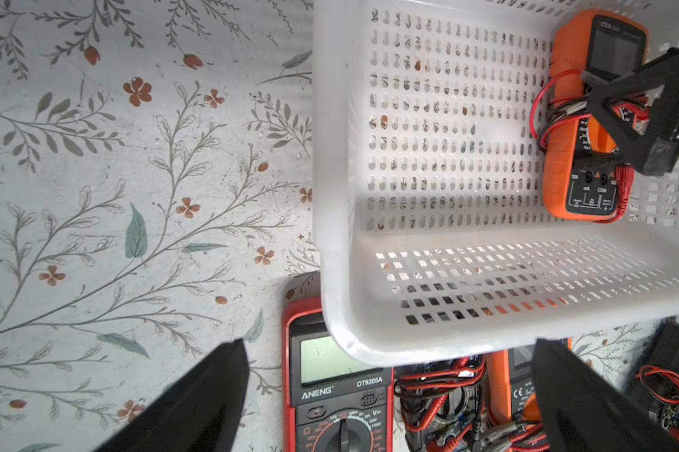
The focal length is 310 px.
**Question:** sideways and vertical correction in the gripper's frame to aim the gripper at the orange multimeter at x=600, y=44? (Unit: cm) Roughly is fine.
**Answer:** 19 to the right and 7 up

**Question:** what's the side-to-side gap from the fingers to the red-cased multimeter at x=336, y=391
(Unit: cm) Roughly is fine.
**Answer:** 4 to the left

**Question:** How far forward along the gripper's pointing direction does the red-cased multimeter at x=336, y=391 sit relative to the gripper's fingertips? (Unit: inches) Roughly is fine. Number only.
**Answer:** 3

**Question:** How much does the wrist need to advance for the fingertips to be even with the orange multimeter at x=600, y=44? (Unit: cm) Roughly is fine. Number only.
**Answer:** 23

